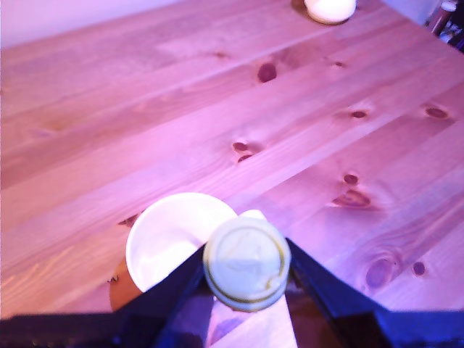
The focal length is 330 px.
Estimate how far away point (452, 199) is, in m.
0.361
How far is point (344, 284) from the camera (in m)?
0.089
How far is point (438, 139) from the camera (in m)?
0.410
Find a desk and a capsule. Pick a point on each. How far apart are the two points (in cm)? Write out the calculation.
Desk: pixel (304, 130), depth ≈ 40.3 cm
Capsule: pixel (246, 262), depth ≈ 10.4 cm
Gap across the image ≈ 11.9 cm
Depth gap = 40.3 − 10.4 = 29.9 cm
Distance = √(gap across the image² + depth gap²) = √(11.9² + 29.9²) = 32.2 cm
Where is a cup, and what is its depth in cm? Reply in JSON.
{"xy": [174, 235], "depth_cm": 28.6}
